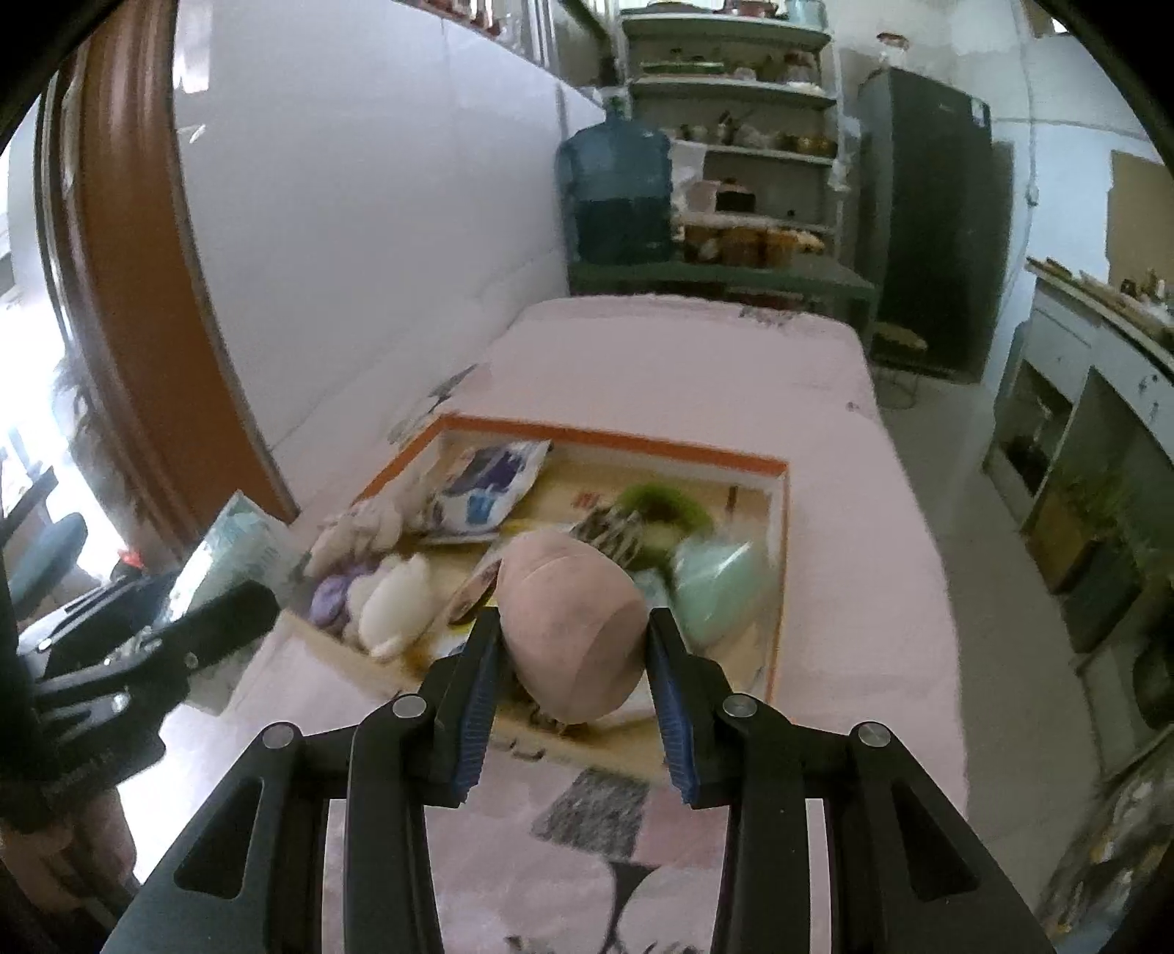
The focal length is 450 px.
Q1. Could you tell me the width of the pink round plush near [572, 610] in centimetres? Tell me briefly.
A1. Close to 3.4 cm.

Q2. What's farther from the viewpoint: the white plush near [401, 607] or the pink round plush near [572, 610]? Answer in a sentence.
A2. The white plush is further away.

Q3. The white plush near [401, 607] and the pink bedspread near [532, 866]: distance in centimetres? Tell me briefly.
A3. ~14.6 cm

